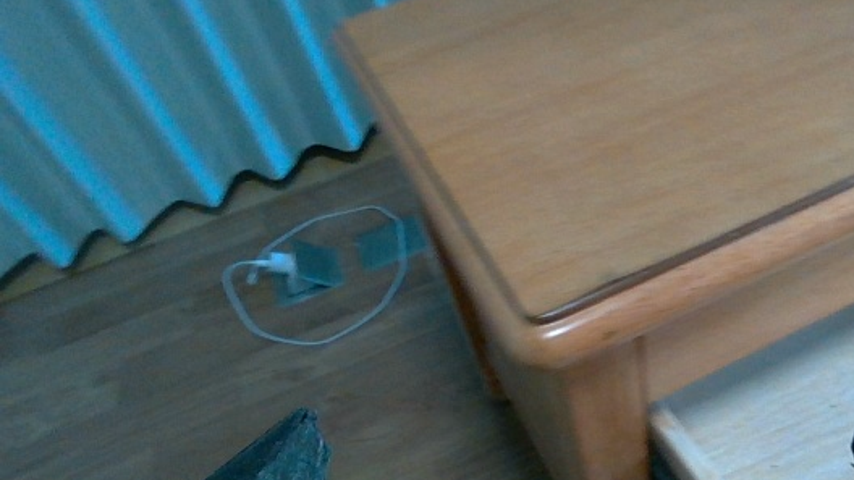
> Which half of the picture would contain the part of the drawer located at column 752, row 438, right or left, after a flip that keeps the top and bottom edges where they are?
left
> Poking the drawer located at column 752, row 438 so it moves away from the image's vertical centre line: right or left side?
left
